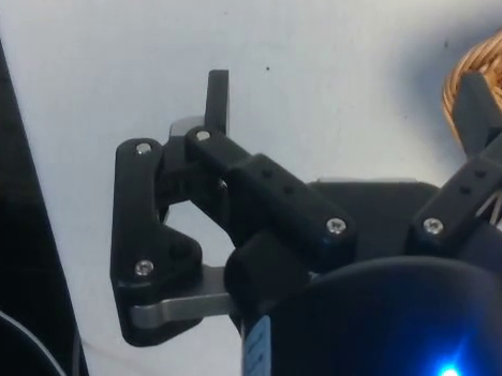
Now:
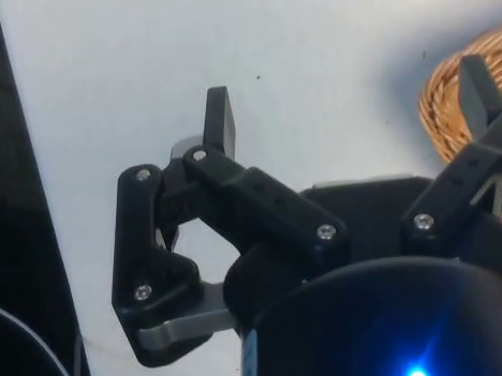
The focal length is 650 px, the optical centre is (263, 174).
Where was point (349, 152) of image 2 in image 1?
[363, 148]
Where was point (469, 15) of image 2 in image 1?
[495, 2]
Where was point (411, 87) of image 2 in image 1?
[430, 79]
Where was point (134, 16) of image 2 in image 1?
[136, 3]
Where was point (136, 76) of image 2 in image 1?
[138, 67]
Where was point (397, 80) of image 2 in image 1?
[416, 72]
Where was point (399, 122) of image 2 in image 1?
[417, 117]
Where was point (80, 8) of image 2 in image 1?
out of view
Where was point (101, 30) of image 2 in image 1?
[100, 18]
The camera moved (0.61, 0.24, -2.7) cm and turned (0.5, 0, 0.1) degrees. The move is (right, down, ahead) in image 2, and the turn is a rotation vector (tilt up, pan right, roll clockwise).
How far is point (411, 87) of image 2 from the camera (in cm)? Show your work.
Match in image 1: (430, 79)
Lens distortion: small
With the camera's turn undone = (430, 79) rotated by (-0.5, 0, -0.1) degrees = (430, 84)
Disparity in x = 430 − 411 = 19 px
Pixels from centre = 430 − 263 = 167 px
Depth = (focal length × move right − pixels from centre × move ahead) / disparity = (650 × 0.61 − 167 × (-2.7)) / 19 = (396.5 − (-450.9)) / 19 = 847.4 / 19 = 44.6 cm
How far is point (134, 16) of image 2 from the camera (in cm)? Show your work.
Match in image 1: (136, 3)
Lens distortion: small
With the camera's turn undone = (136, 3) rotated by (-0.5, 0, -0.1) degrees = (136, 9)
Disparity in y = 9 − 16 = -7 px, too small to triangulate
Depth by eye ≈ 44.9 cm
